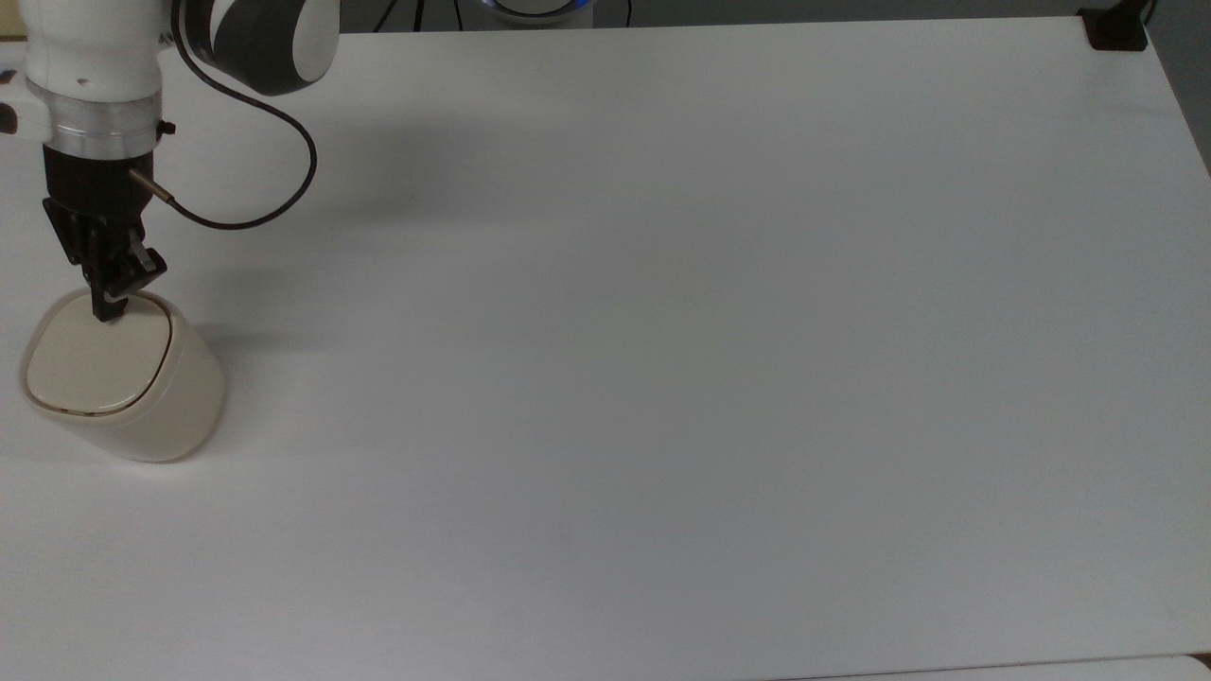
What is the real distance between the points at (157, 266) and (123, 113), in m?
0.134
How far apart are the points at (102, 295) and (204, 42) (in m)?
0.251
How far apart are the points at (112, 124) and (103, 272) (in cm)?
15.5
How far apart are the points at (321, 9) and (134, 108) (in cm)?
15.1
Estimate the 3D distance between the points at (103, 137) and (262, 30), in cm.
13.8
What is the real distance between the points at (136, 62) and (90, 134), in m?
0.062
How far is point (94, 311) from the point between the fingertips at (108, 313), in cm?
1.3
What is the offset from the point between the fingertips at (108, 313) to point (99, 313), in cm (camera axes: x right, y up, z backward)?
0.2, -0.1, 1.6
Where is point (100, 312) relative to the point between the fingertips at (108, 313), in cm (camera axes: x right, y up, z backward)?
0.3, 0.0, 1.6
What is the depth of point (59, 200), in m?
0.642
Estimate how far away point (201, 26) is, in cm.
61.4
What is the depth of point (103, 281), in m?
0.708
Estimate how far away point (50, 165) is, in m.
0.628
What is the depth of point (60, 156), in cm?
62.3
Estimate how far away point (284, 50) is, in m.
0.616
